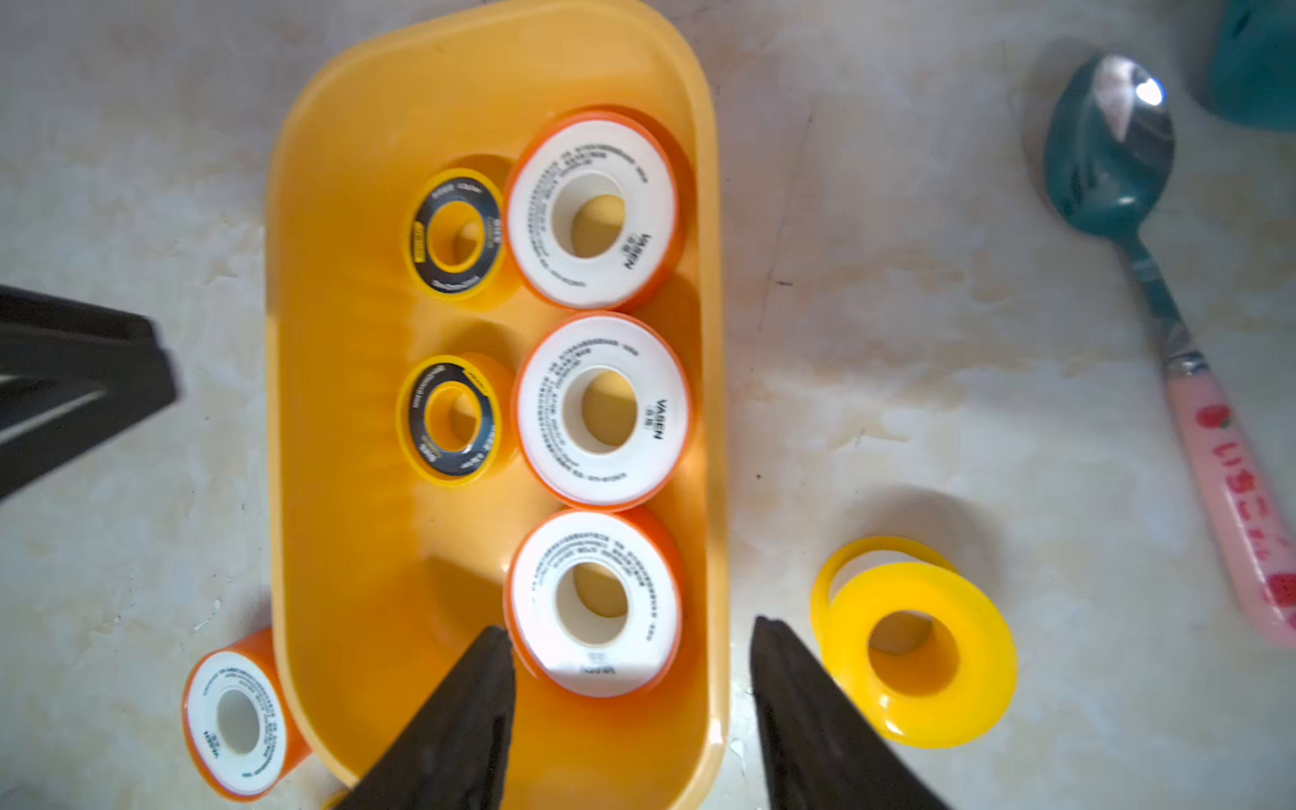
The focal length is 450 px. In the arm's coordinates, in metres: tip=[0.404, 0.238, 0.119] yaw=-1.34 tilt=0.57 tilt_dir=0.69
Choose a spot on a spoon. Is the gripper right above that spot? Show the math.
Spoon: at (1109, 147)
Going straight down, the gripper lands at: (701, 530)
Gap right in the picture ~ 0.130 m
Gap up in the picture ~ 0.125 m
Picture right, in the arm's axes = (cos(yaw), sin(yaw)) = (cos(-1.34), sin(-1.34)) = (0.229, -0.973)
Picture up, in the arm's axes = (-sin(yaw), cos(yaw)) = (0.973, 0.229)
Move = gap right * picture right + gap up * picture up = 0.130 * (0.229, -0.973) + 0.125 * (0.973, 0.229) = (0.151, -0.098) m
Target = tip + move = (0.404, 0.238) + (0.151, -0.098) = (0.555, 0.140) m
Distance to move = sqrt(0.151**2 + (-0.098)**2) = 0.180 m
Lined up (within 0.02 m)? 0.180 >= 0.02, so no
